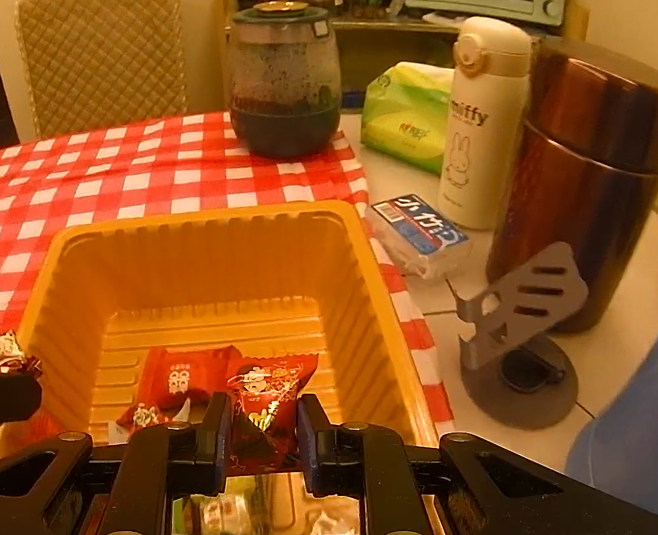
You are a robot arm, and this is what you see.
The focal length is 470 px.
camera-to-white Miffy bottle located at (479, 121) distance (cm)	36.7
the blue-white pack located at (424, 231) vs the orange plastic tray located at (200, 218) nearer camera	orange plastic tray
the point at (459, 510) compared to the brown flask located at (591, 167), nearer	point at (459, 510)
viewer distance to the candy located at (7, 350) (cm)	16.2
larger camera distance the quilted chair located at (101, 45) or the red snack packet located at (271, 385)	quilted chair
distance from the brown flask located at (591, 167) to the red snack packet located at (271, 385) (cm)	24.1
